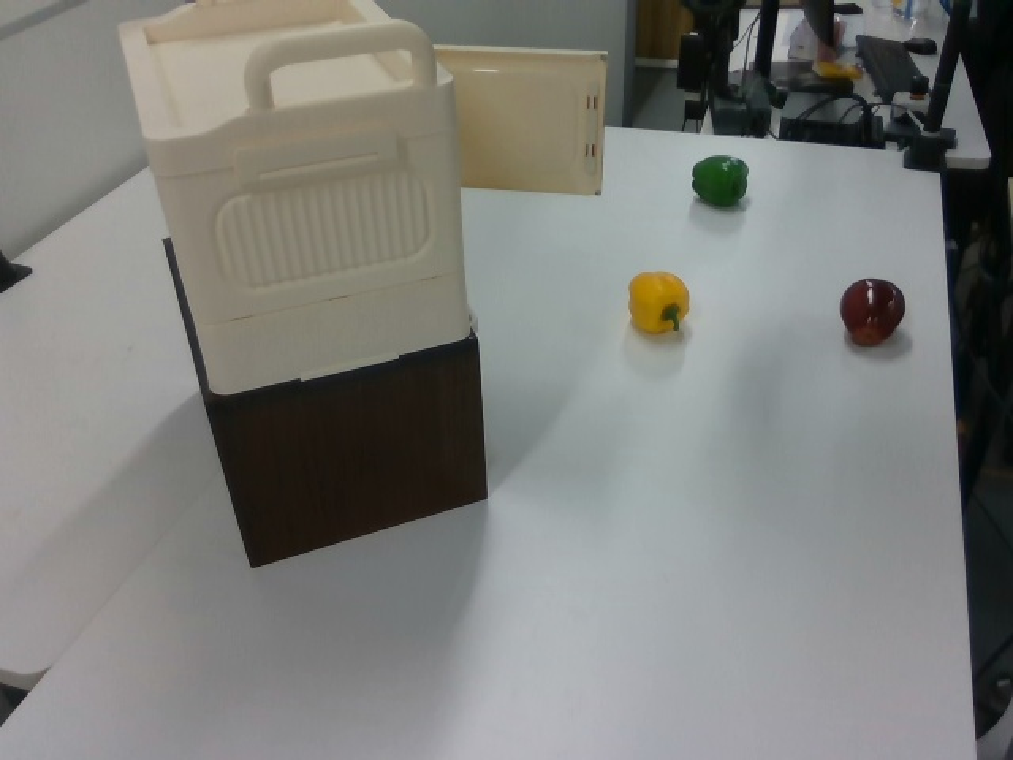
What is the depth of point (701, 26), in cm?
104.7
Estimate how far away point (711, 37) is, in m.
1.05
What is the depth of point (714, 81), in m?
1.17
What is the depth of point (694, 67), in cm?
104.4
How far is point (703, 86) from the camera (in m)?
1.07
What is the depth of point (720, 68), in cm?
115.4
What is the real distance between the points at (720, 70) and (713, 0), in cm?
13.9
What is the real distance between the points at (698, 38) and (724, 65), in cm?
13.3
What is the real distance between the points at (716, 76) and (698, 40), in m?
0.14
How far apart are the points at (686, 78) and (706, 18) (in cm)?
6.7
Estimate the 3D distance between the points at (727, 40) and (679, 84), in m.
0.10
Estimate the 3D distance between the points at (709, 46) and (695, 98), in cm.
5.7
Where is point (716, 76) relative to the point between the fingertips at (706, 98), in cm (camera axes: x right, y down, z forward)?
1.6, -3.4, 2.3
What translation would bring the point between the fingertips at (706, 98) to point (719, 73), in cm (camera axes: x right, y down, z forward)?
1.9, -3.6, 1.9
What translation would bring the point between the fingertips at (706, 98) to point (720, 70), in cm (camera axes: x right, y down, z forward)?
2.0, -3.9, 1.6
